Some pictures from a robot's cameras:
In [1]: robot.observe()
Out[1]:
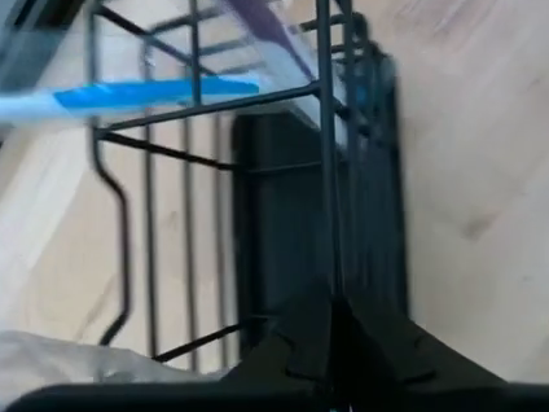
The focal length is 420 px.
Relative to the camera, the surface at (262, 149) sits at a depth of 20.7 centimeters.
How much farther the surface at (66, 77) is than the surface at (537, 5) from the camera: 7.5 centimeters.
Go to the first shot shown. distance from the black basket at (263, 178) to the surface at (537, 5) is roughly 14.0 centimeters
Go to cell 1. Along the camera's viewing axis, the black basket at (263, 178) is 20.5 centimeters out.
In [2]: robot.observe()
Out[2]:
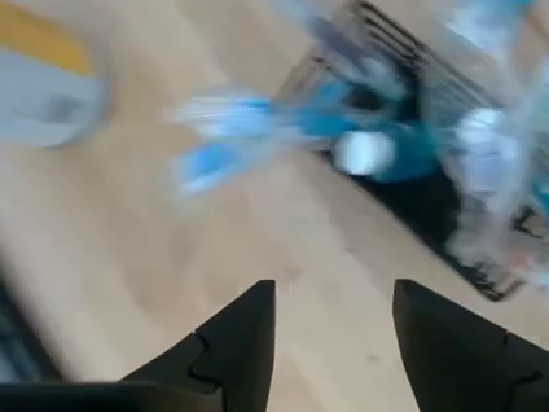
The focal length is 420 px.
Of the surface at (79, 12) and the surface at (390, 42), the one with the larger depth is the surface at (79, 12).
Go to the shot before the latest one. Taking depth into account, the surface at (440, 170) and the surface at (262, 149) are 8.4 centimeters apart.
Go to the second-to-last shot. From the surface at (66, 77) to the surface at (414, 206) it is 20.7 centimeters.
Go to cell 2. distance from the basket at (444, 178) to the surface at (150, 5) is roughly 26.8 centimeters
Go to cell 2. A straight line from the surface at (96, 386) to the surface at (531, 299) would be 30.9 centimeters long.
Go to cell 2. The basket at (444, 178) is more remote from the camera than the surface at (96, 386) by 25.0 centimeters.
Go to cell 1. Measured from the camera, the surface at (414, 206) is 18.4 centimeters away.
